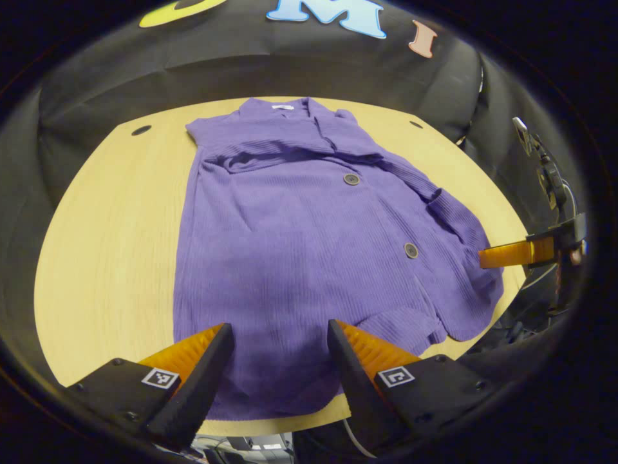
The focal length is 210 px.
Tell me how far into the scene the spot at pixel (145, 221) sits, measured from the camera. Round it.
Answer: ~19 cm
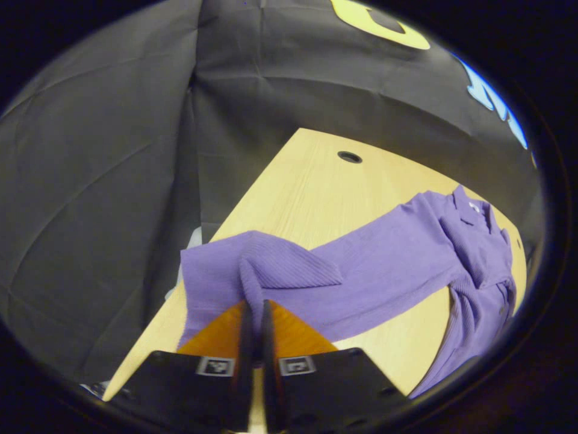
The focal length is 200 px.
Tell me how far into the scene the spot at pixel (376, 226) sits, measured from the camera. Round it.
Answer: ~25 cm
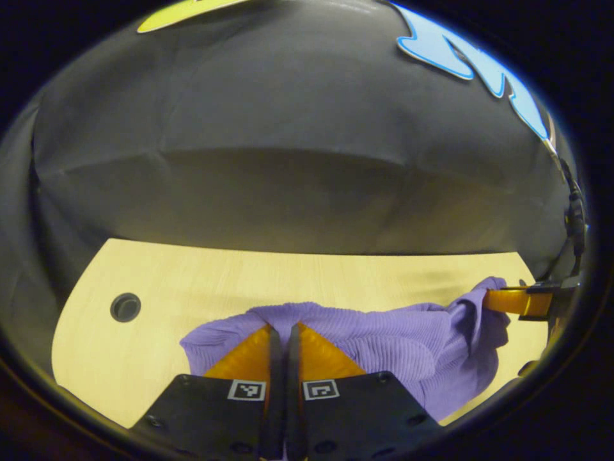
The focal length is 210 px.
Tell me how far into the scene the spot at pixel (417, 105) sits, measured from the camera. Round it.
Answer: ~18 cm
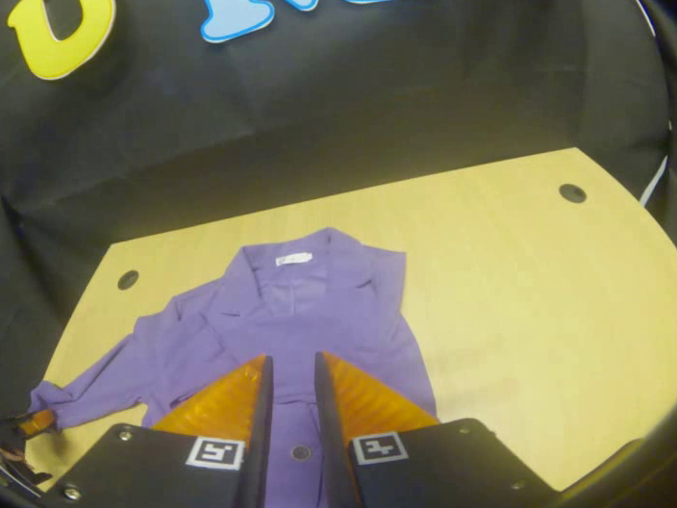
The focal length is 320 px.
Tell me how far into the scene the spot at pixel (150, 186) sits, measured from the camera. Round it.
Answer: ~54 cm
